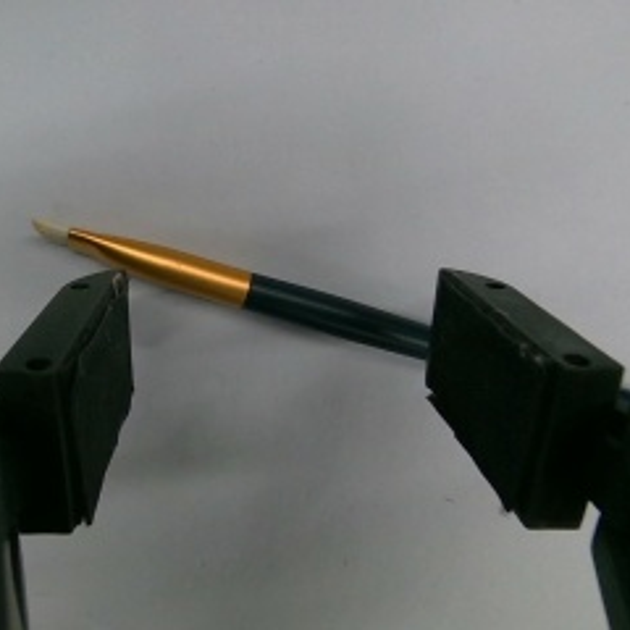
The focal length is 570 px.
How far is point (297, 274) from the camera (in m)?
0.117
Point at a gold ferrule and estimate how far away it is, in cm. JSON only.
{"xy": [190, 274], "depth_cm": 11.2}
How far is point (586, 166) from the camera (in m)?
0.123
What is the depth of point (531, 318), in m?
0.083
